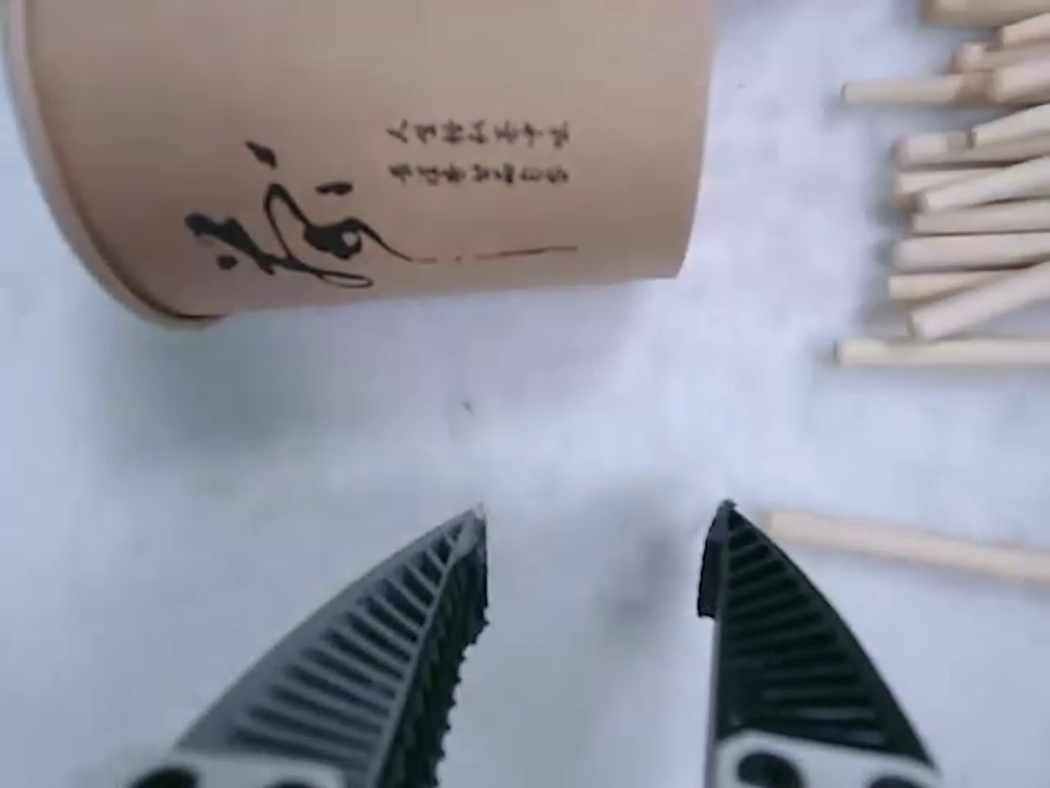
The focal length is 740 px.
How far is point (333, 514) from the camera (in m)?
0.16
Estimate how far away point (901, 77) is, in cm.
14.4
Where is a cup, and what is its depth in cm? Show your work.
Position in the image: (379, 146)
Opposite edges: (30, 161), (701, 161)
Span in the image = 701 − 30 = 671 px
Actual span ≈ 8.1 cm
Depth = focal length × actual span ÷ span in the image = 740 × 8.1 ÷ 671 = 8.9 cm
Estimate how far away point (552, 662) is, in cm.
15.1
